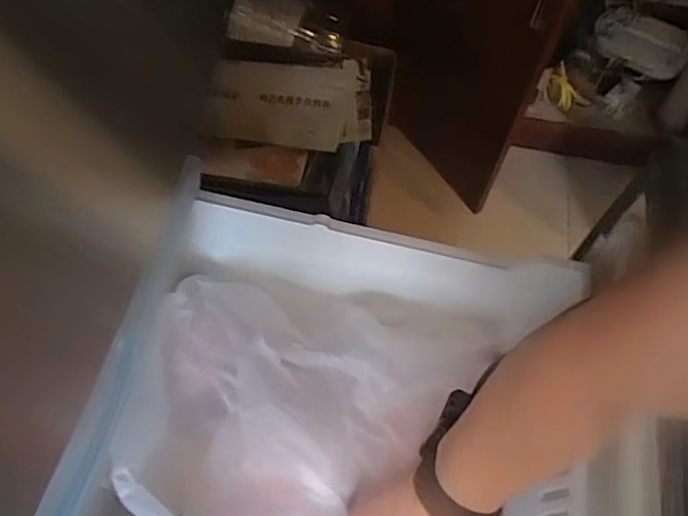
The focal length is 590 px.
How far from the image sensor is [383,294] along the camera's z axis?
0.525 metres

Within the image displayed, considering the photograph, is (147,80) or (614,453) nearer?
(614,453)

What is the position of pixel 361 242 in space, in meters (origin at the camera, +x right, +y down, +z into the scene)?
(0.014, -0.013, 0.474)

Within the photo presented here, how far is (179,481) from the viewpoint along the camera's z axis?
0.473 metres

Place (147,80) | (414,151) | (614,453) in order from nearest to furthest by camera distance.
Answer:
(614,453) < (147,80) < (414,151)

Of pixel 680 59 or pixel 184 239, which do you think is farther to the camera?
pixel 680 59

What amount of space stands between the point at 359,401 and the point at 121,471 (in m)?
0.183

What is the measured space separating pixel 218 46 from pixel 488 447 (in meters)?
0.635

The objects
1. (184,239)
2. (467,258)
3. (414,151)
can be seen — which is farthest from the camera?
(414,151)

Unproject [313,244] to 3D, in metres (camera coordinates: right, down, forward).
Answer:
(-0.025, -0.012, 0.488)

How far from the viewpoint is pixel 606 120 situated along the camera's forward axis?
1364mm

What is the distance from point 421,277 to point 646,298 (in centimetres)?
22.0

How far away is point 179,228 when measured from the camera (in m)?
0.506

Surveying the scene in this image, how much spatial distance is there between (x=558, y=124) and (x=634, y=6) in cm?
28.3

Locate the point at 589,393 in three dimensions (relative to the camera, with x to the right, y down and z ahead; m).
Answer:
(0.124, 0.069, 0.297)

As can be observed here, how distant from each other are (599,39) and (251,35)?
2.520 ft

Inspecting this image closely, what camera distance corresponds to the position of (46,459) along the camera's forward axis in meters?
0.448

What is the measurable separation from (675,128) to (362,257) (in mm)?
1181

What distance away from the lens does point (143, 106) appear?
0.739m

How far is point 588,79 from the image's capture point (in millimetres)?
1336

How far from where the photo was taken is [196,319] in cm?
48.8

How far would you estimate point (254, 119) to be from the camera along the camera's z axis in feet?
2.520

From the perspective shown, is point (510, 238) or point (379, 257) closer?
point (379, 257)
